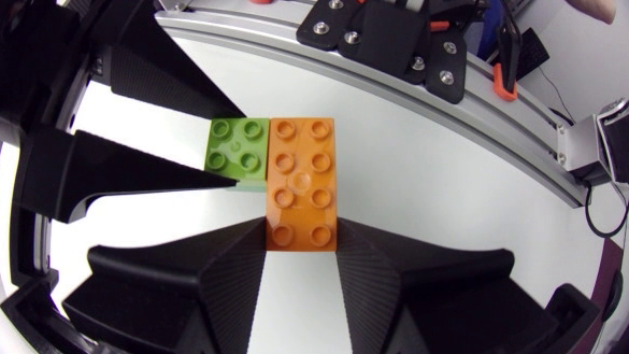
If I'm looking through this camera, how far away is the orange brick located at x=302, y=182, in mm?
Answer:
It's about 112 mm away.
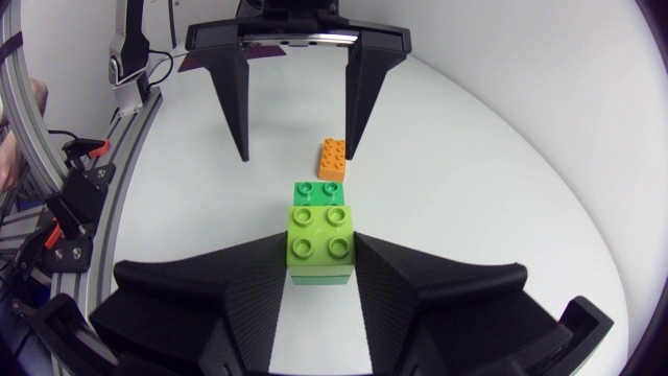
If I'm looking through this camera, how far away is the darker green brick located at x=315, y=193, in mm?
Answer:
It's about 147 mm away.
